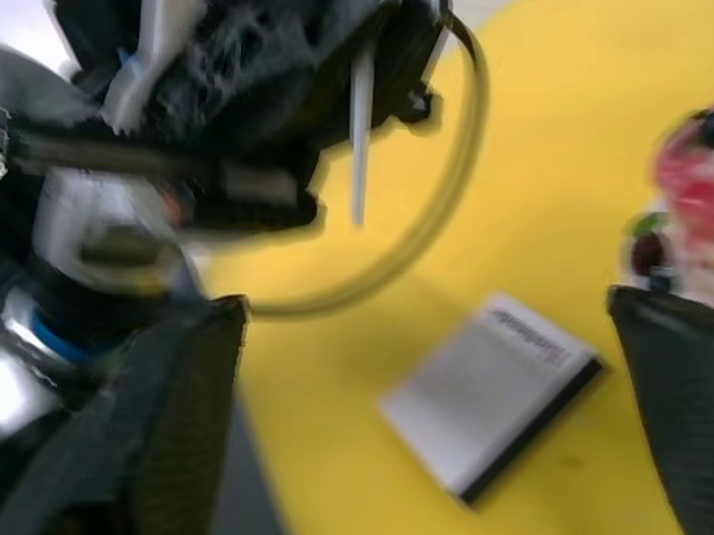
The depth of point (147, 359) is 7.4cm.
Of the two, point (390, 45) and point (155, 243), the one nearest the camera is point (390, 45).
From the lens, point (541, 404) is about 25.0cm away.
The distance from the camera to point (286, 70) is 11.5cm.
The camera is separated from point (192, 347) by 7.9cm.
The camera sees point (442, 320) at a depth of 32.4cm.
